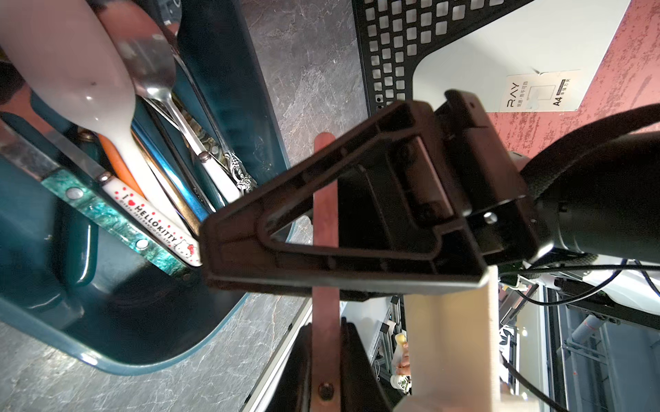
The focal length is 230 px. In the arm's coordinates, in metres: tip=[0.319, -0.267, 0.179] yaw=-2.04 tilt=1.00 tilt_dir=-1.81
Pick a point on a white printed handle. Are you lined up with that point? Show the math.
White printed handle: pixel (134, 203)
Where the gripper would land if it went straight down: (169, 247)
Gap right in the picture: about -0.014 m
Gap up in the picture: about 0.034 m
Picture right, in the arm's axes = (cos(yaw), sin(yaw)) = (cos(-2.04), sin(-2.04)) = (-0.452, -0.892)
Picture up, in the arm's axes = (-sin(yaw), cos(yaw)) = (0.892, -0.452)
Move = gap right * picture right + gap up * picture up = -0.014 * (-0.452, -0.892) + 0.034 * (0.892, -0.452) = (0.037, -0.003) m
Target = tip + move = (0.319, -0.267) + (0.037, -0.003) = (0.356, -0.270) m
Distance to move = sqrt(0.037^2 + (-0.003)^2) = 0.037 m
Lined up (within 0.02 m)? 0.037 >= 0.02, so no
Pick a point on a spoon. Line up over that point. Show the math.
Spoon: pixel (58, 47)
Where the gripper would land if it went straight down: (169, 247)
Gap right in the picture: about -0.033 m
Gap up in the picture: about 0.110 m
Picture right, in the arm's axes = (cos(yaw), sin(yaw)) = (cos(-2.04), sin(-2.04)) = (-0.452, -0.892)
Picture up, in the arm's axes = (-sin(yaw), cos(yaw)) = (0.892, -0.452)
Move = gap right * picture right + gap up * picture up = -0.033 * (-0.452, -0.892) + 0.110 * (0.892, -0.452) = (0.113, -0.020) m
Target = tip + move = (0.319, -0.267) + (0.113, -0.020) = (0.432, -0.287) m
Distance to move = sqrt(0.113^2 + (-0.020)^2) = 0.115 m
Lined up to begin with (within 0.02 m)? 0.115 >= 0.02, so no
